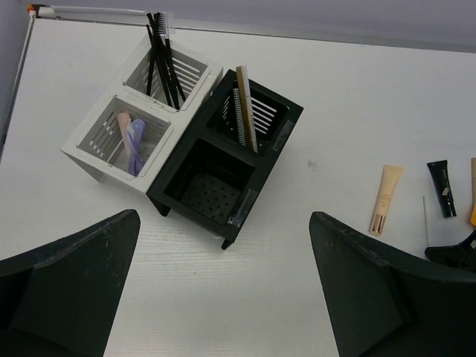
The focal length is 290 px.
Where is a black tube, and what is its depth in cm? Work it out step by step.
Pixel: (439, 167)
Endpoints: (436, 161), (446, 217)
Size in the image = √((446 - 436)² + (217 - 161)²) = 57 px
Real size ≈ 9.4 cm
Distance = focal length · real size / size in the image = 290 · 9.4 / 57 = 47.8 cm
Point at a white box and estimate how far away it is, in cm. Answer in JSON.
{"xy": [94, 146], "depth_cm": 34.6}
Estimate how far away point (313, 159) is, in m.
0.48
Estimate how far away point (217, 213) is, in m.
0.41
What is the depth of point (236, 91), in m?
0.36
